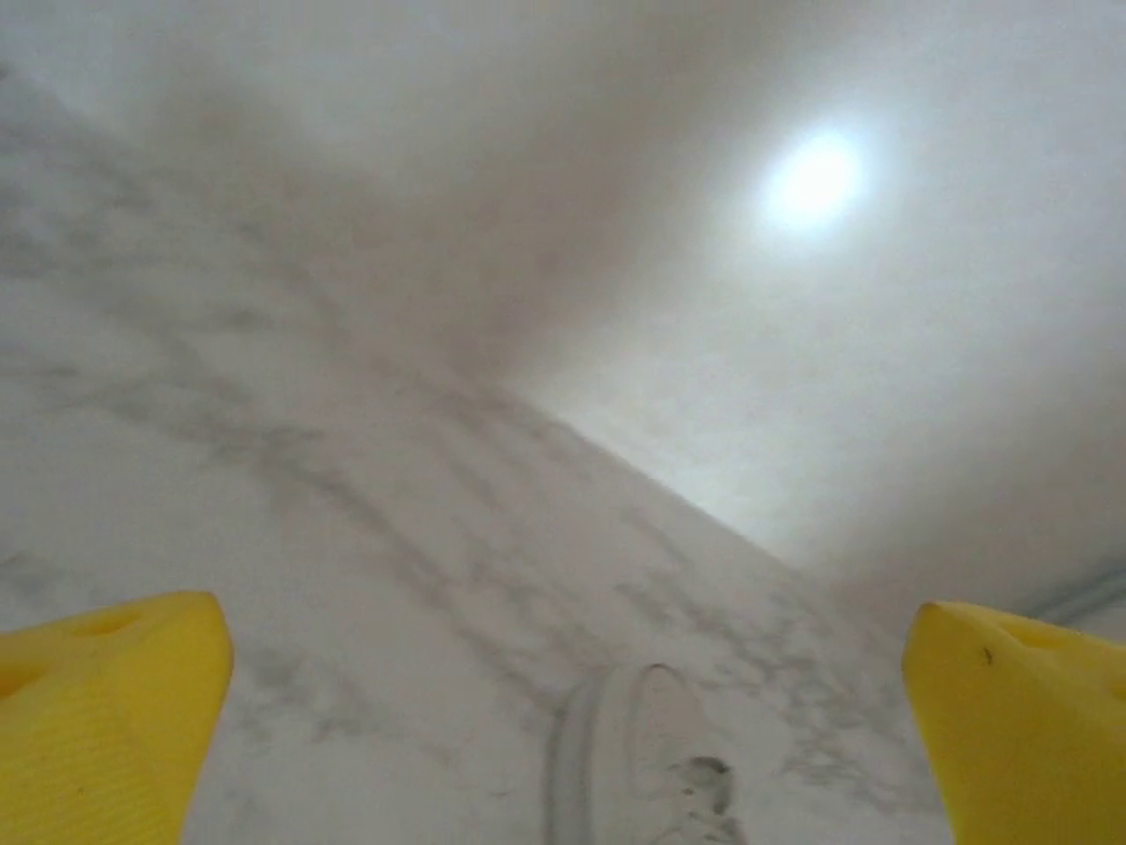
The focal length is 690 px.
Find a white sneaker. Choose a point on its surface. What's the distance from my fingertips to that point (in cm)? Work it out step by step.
Where the fingertips would meet: pixel (567, 634), depth ≈ 9.5 cm
White sneaker: pixel (639, 778), depth ≈ 37.7 cm
Forward = object depth − fingertip depth = 37.7 − 9.5 = 28.2 cm
Right of the fingertips ≈ 4.2 cm
Down from the fingertips ≈ 16.8 cm
Straight-line distance = √(forward² + right² + down²) = √(28.2² + 4.2² + 16.8²) = 33.1 cm
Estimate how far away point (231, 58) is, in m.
0.467
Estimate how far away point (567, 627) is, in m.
0.492
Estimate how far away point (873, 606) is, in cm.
85.8
